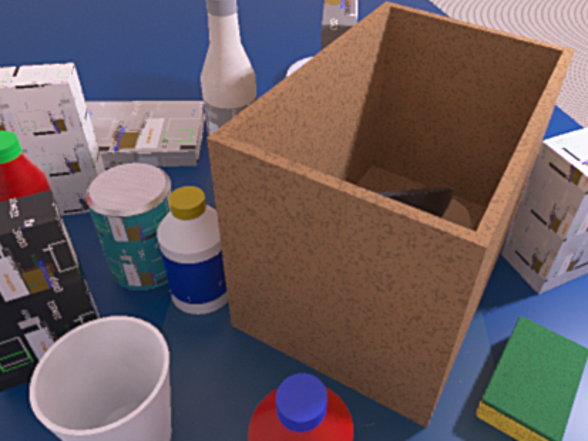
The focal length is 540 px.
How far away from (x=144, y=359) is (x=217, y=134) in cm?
18.6

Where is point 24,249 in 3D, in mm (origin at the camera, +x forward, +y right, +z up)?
(404, -189, -20)

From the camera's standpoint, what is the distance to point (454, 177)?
63.6cm

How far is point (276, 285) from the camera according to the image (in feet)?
1.450

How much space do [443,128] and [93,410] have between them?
443mm

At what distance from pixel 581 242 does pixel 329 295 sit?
0.920 feet

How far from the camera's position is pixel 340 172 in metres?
0.605

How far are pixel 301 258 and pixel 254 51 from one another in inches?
24.93

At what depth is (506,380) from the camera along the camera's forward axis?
44.8cm

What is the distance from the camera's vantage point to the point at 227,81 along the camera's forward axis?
572 millimetres

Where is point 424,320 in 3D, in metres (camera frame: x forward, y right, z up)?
(0.368, 0.091, -0.069)

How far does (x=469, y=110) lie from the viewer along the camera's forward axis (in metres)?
0.570

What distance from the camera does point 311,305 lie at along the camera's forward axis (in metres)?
0.433

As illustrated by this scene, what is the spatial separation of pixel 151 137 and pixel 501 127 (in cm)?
43.9

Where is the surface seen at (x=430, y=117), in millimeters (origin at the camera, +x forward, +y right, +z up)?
(603, 159, 120)

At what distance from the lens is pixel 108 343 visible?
42.6cm

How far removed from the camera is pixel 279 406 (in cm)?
32.1
